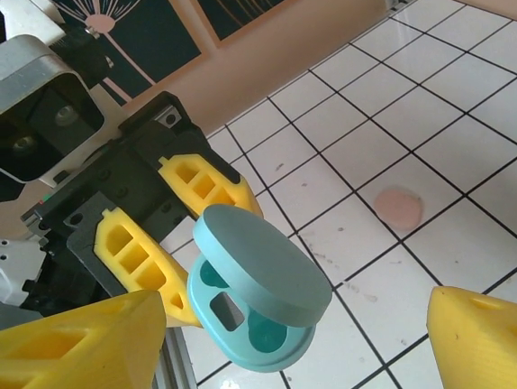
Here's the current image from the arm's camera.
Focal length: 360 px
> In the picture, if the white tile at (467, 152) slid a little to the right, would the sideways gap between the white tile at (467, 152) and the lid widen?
yes
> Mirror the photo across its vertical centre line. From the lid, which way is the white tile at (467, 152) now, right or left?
left
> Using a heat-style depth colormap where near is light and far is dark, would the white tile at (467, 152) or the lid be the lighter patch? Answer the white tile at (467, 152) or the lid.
the lid
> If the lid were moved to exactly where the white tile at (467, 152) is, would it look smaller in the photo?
yes
